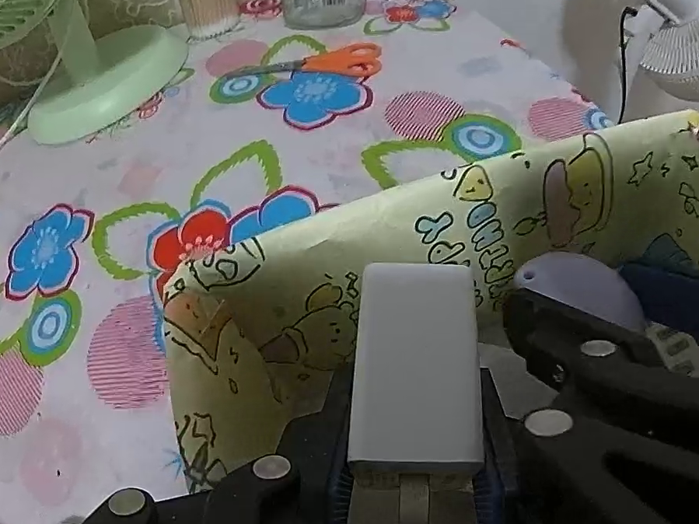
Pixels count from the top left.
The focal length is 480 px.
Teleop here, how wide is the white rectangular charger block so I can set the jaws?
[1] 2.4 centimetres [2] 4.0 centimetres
[1]
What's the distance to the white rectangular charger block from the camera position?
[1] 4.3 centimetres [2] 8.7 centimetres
[2]
